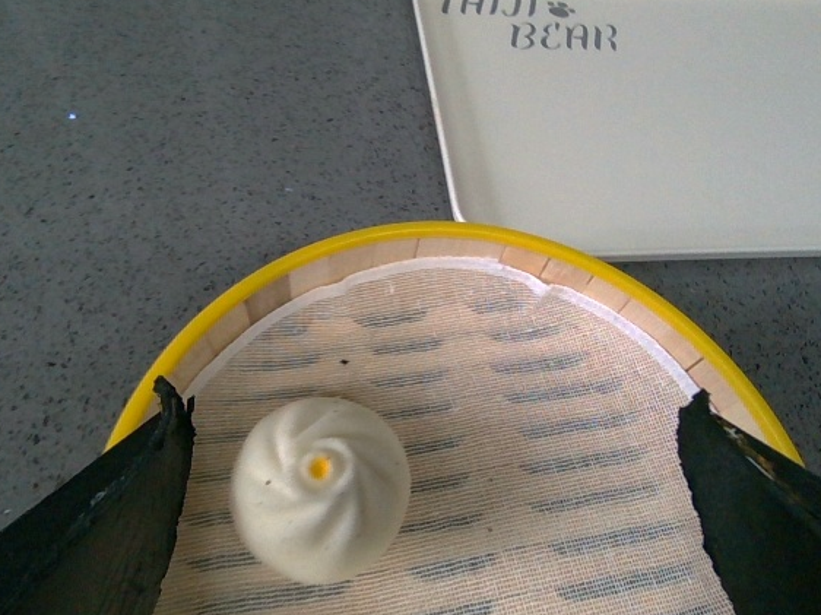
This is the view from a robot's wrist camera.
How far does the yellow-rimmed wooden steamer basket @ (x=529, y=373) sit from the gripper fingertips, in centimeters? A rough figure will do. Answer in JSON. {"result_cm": 14}
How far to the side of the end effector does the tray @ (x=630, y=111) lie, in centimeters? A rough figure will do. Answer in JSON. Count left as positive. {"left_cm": -15}
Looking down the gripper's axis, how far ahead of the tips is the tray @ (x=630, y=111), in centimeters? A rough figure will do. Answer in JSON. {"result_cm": 31}
